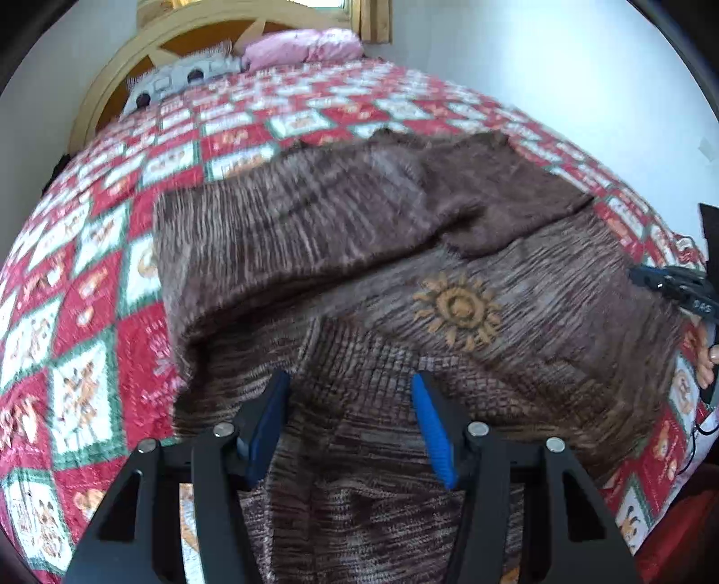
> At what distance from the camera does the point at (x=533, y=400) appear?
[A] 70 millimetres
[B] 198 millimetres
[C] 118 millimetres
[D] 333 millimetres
C
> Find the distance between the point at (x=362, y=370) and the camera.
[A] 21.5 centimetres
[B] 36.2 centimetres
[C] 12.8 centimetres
C
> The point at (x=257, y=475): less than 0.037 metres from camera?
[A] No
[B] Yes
A
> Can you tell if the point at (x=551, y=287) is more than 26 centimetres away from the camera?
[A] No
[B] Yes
A
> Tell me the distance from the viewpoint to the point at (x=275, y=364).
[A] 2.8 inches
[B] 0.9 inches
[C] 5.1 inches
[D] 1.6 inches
C
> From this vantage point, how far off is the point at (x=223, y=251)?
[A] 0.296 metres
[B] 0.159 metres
B
